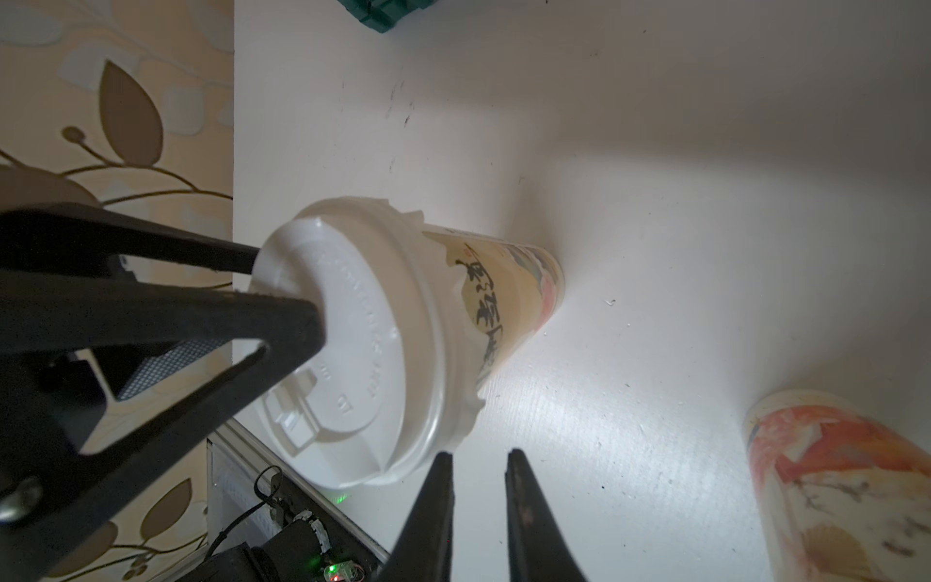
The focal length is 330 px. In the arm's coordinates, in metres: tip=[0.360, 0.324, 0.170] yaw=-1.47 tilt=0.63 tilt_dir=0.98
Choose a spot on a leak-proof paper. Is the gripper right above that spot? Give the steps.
Leak-proof paper: at (464, 393)
Where the gripper would land: (584, 345)
Offset right in the image ~ -0.008 m
Offset up in the image ~ 0.017 m (measured parallel to the ground, though from here the point appears below the landing spot)
Image right, in the arm's axes = (cos(yaw), sin(yaw)) = (cos(-1.47), sin(-1.47)) = (0.101, -0.995)
Image up, in the arm's axes = (-sin(yaw), cos(yaw)) = (0.995, 0.101)
Move = offset right * image right + offset up * image up = -0.008 * (0.101, -0.995) + 0.017 * (0.995, 0.101) = (0.016, 0.010) m
Goal = tip + move = (0.360, 0.324) + (0.016, 0.010) = (0.376, 0.334) m
Length of the move = sqrt(0.016**2 + 0.010**2) = 0.019 m
Lined up (within 0.02 m)? 0.019 < 0.02, so yes
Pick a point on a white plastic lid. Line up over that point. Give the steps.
White plastic lid: at (353, 328)
Where the gripper would land: (584, 345)
Offset right in the image ~ -0.039 m
Offset up in the image ~ 0.036 m
Image right, in the arm's axes = (cos(yaw), sin(yaw)) = (cos(-1.47), sin(-1.47)) = (0.101, -0.995)
Image up, in the arm's axes = (-sin(yaw), cos(yaw)) = (0.995, 0.101)
Move = offset right * image right + offset up * image up = -0.039 * (0.101, -0.995) + 0.036 * (0.995, 0.101) = (0.032, 0.042) m
Goal = tip + move = (0.360, 0.324) + (0.032, 0.042) = (0.392, 0.366) m
Length of the move = sqrt(0.032**2 + 0.042**2) = 0.053 m
Lined up to begin with (within 0.02 m)? 0.053 >= 0.02, so no
